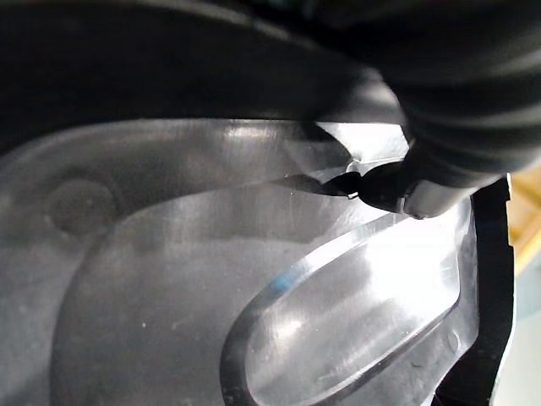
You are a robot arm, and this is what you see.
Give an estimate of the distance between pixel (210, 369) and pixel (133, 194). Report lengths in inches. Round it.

~3 inches

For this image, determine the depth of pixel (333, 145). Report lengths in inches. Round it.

~4 inches

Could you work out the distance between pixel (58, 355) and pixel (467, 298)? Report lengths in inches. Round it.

~10 inches

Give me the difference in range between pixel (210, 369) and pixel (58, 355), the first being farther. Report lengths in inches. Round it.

~1 inch

